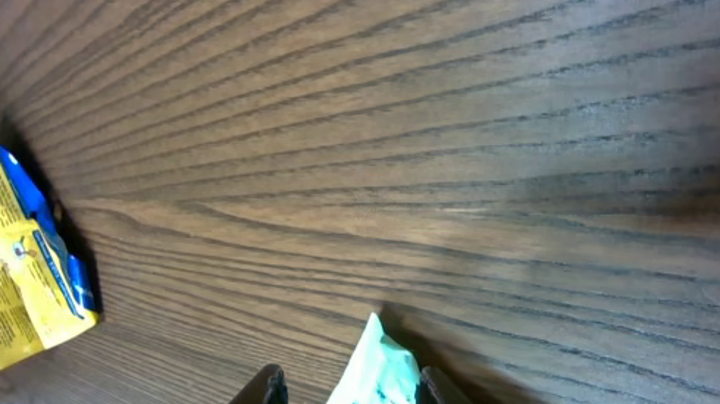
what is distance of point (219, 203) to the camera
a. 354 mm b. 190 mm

b

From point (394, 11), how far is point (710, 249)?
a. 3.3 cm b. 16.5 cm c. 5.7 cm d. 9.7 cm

d

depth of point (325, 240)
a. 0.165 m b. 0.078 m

a

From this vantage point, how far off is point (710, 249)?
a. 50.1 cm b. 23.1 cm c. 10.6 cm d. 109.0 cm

c

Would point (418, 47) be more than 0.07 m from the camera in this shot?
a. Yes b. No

a

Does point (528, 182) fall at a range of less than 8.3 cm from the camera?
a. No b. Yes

a

